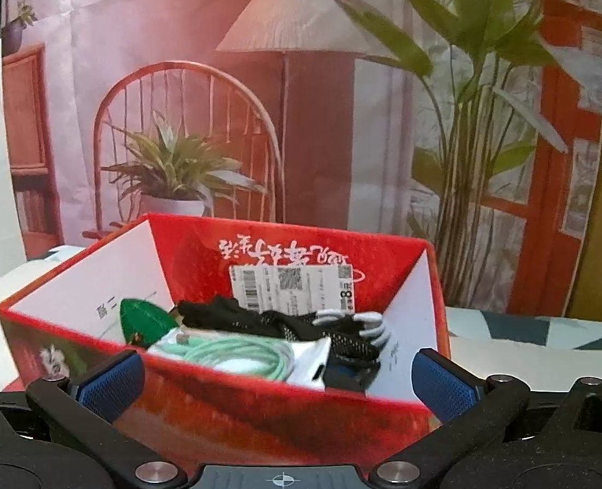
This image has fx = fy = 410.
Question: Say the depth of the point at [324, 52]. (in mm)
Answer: It's about 568 mm away.

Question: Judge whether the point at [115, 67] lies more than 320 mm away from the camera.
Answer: Yep.

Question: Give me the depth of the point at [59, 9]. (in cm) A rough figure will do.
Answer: The camera is 65 cm from the point at [59, 9].

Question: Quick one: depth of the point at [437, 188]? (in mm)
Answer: The depth is 595 mm.

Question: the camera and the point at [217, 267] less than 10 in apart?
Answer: Nope.

